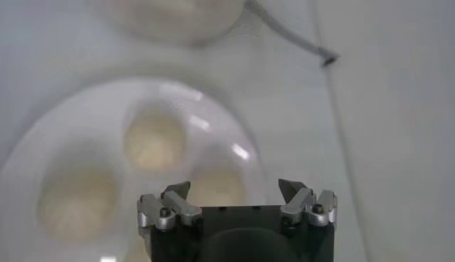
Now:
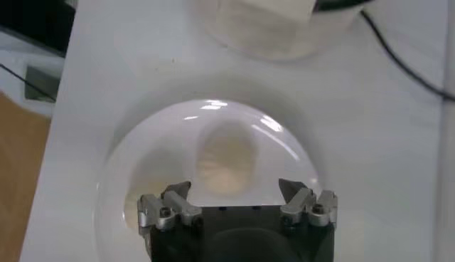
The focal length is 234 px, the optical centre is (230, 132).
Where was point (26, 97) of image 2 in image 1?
out of view
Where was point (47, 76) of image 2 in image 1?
out of view
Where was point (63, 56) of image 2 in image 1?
out of view
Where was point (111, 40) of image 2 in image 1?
out of view
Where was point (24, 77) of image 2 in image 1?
out of view
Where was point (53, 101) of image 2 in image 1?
out of view
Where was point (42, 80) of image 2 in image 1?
out of view
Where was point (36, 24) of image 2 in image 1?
out of view
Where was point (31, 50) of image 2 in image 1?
out of view
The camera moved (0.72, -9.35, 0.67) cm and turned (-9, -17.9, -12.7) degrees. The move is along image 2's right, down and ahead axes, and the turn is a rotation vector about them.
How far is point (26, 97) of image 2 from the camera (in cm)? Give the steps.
Same point in image 1: out of view, so can't triangulate
Estimated depth ≈ 83.6 cm
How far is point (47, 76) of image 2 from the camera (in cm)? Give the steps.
Same point in image 1: out of view, so can't triangulate
Estimated depth ≈ 87.5 cm
